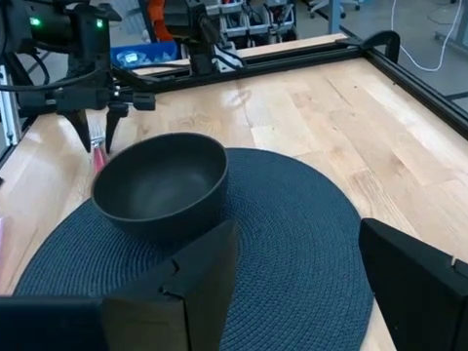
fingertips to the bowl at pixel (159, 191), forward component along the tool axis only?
0.272 meters

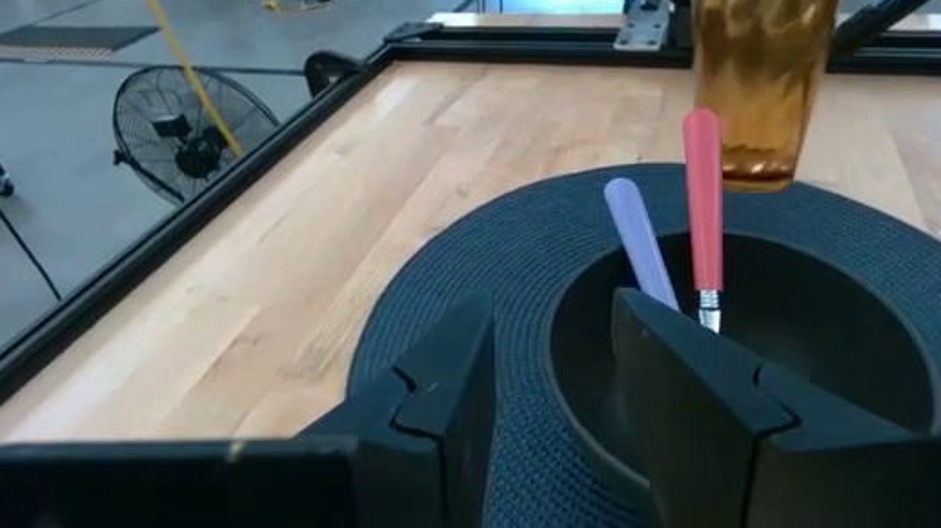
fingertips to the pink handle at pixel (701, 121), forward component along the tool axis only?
0.202 meters

